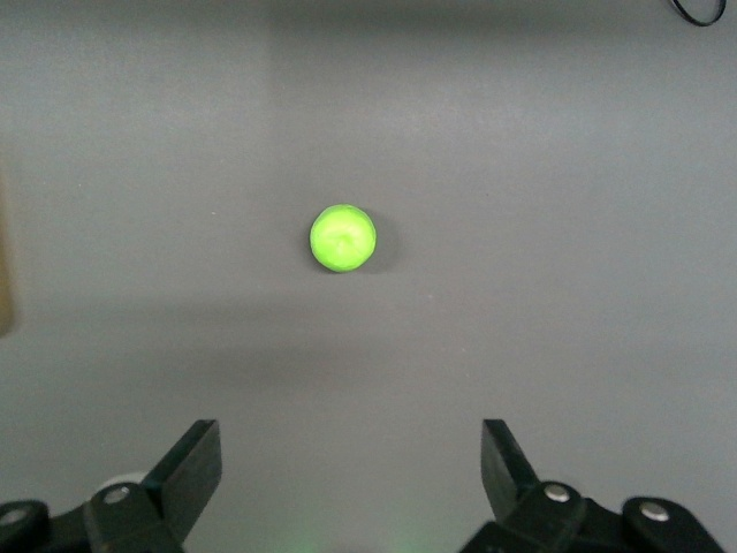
Query: Estimate depth: point (195, 474). A rough figure will do. Say it as you would aloud.
Result: thirteen centimetres
Query: What's the distance to point (552, 470) from the camera position? A rough figure will do. Say it as you would aloud.
Result: sixty-four centimetres
Query: Point (195, 474) to point (699, 386), how far? A rough figure will do. Say it as you would aloud.
Result: seventy-one centimetres
Query: Is point (289, 525) more than 30 centimetres from where the picture was taken? Yes or no?
Result: yes
Query: Say the depth of point (416, 516). A rough figure will do. Say it as you would aloud.
Result: sixty-five centimetres
Query: Depth of point (699, 386) from the viewer? A rough figure will do. Say it as you would aloud.
Result: sixty-two centimetres
Query: the depth at point (287, 171)? A rough figure will do. Say it as you would aloud.
Result: fifty-five centimetres
Query: Between point (552, 470) and point (289, 525), how far is it? A rough figure will do. Say it as you would aloud.
Result: thirty-nine centimetres
